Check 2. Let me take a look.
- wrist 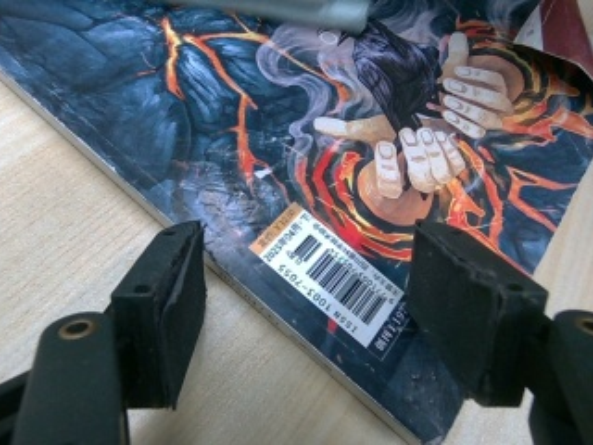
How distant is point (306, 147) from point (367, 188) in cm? 2.2
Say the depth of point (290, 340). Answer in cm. 10.0
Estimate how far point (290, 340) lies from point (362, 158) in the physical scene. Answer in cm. 6.1
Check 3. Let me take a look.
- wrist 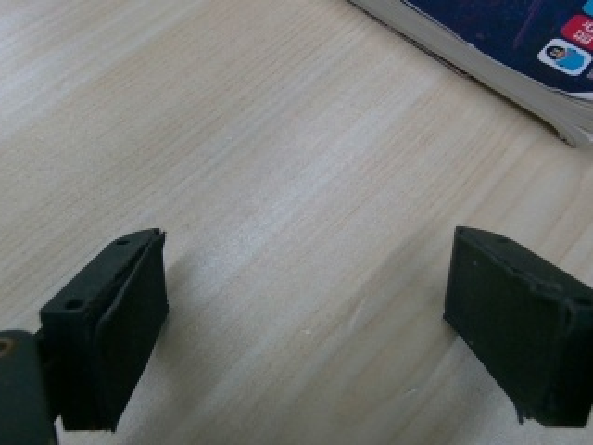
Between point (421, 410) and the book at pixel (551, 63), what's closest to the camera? point (421, 410)
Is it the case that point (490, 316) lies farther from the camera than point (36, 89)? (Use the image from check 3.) No
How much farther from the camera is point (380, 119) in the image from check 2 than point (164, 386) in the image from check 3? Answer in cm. 4.5
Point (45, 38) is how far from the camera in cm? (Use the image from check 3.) 13.5
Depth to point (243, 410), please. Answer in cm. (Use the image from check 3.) 9.6
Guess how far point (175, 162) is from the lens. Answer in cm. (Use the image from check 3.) 12.0
